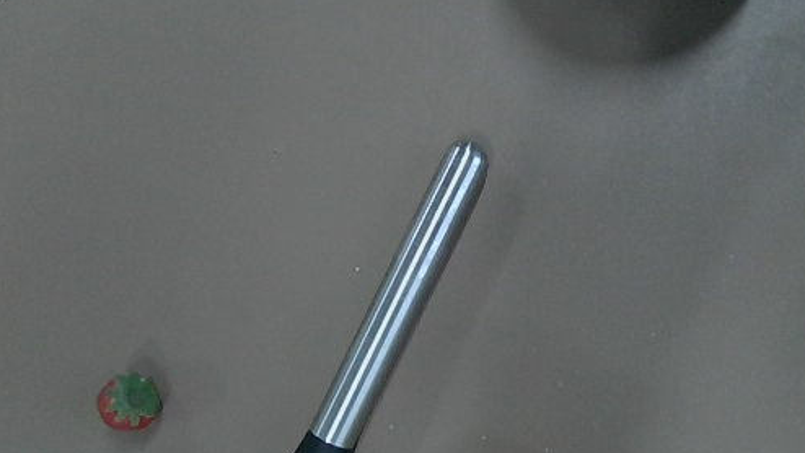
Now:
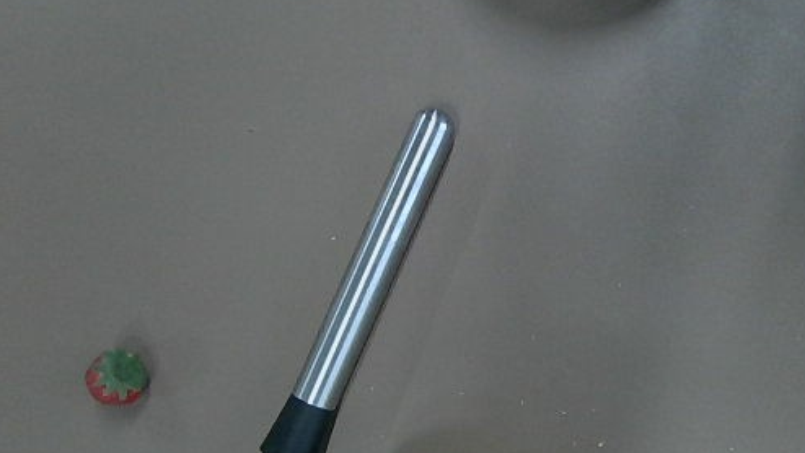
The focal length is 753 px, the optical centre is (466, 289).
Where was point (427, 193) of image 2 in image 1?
[457, 230]
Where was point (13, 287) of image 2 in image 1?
[25, 300]
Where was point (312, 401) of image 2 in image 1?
[329, 439]
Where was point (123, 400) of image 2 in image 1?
[134, 426]
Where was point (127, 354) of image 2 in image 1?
[141, 378]
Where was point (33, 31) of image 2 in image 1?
[53, 35]
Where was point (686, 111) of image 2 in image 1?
[731, 157]
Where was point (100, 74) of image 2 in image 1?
[121, 84]
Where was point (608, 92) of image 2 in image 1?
[650, 132]
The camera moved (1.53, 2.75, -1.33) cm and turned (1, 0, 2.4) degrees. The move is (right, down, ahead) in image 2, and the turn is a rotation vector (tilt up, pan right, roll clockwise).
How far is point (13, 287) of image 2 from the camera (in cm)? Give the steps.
Match in image 1: (25, 300)
Lens distortion: small
Corrected for the turn = (25, 300) rotated by (-1, 0, -2.4) degrees = (26, 332)
Parallax in y = 332 - 287 = 45 px
Pixels from centre = 332 - 289 = 43 px
Depth = (focal length * move down - pixels from centre * move ahead) / parallax = (753 * 2.75 - 43 * (-1.33)) / 45 = (2070.75 - (-57.19)) / 45 = 2127.94 / 45 = 47.3 cm
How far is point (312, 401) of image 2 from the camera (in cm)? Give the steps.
Match in image 1: (329, 439)
Lens distortion: small
Corrected for the turn = (329, 439) rotated by (-1, 0, -2.4) degrees = (335, 458)
Parallax in y = 458 - 401 = 57 px
Pixels from centre = 458 - 289 = 169 px
Depth = (focal length * move down - pixels from centre * move ahead) / parallax = (753 * 2.75 - 169 * (-1.33)) / 57 = (2070.75 - (-224.77)) / 57 = 2295.52 / 57 = 40.3 cm
